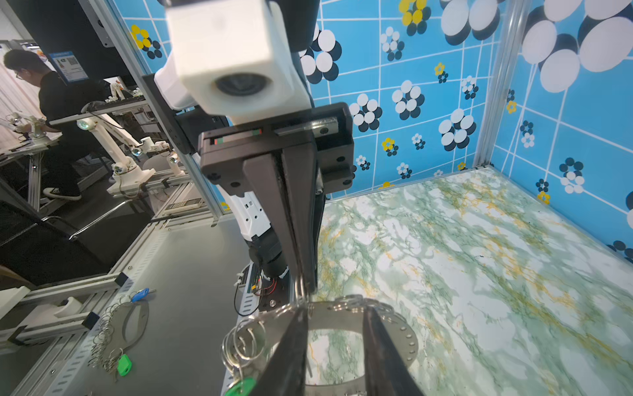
(1) Is the spot at (255, 305) further back in the scene than the spot at (540, 336)?
Solution: Yep
(2) Is the spot at (191, 201) further back in the scene than the spot at (455, 242)?
Solution: Yep
(3) Is the spot at (381, 342) further back in the scene than the spot at (512, 255)?
Solution: Nope
(4) In this picture, how far from the camera is the spot at (86, 374)? Answer in centimeters. Tell me briefly.
Solution: Depth: 46.4 cm.
(5) I'd like to know the distance between the spot at (512, 255) and the spot at (86, 374). Answer in centimeters. Tell me briefly.
Solution: Roughly 95.8 cm in a straight line.
